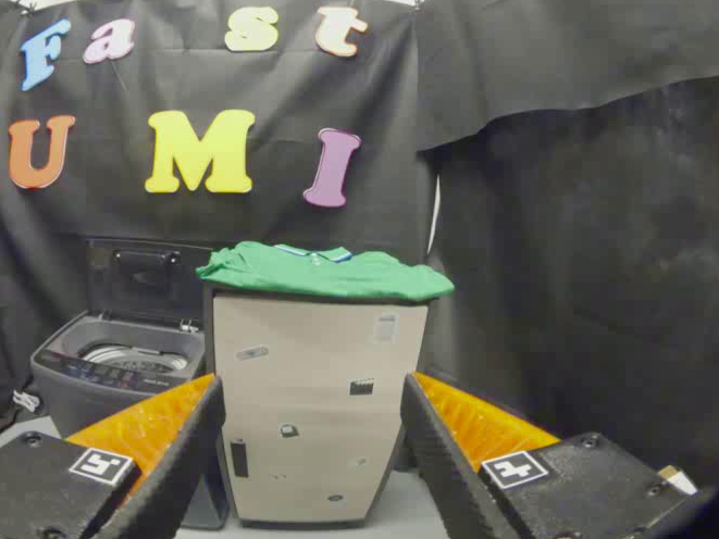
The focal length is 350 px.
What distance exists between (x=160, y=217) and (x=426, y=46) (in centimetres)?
117.0

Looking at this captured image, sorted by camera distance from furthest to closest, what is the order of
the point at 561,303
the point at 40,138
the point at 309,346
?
the point at 40,138
the point at 561,303
the point at 309,346

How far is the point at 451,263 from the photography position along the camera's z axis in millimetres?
1094

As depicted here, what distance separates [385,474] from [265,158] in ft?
3.60

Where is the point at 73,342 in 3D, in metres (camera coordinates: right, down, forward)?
(-0.678, 0.226, 0.617)

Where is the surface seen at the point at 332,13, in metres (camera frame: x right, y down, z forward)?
(-0.069, -1.106, 0.977)

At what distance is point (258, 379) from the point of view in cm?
55.8

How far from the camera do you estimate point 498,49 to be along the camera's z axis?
68.2 cm

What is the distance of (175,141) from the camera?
954 mm

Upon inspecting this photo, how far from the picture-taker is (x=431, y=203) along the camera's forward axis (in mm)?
1165

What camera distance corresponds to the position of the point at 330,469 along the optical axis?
25.29 inches

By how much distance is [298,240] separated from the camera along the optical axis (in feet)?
3.78

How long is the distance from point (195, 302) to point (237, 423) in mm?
386

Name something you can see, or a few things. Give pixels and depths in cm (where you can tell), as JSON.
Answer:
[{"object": "white cord", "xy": [27, 401]}, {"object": "beige cabinet", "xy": [312, 412], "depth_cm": 59.4}, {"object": "folded green garment", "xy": [329, 273], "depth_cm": 60.7}, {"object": "grey top-loading washing machine", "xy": [119, 375], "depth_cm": 53.2}]

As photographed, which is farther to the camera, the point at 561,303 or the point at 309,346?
the point at 561,303

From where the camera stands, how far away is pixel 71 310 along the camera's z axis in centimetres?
97.8

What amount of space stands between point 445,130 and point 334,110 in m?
0.39

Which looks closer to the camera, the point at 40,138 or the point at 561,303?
the point at 561,303
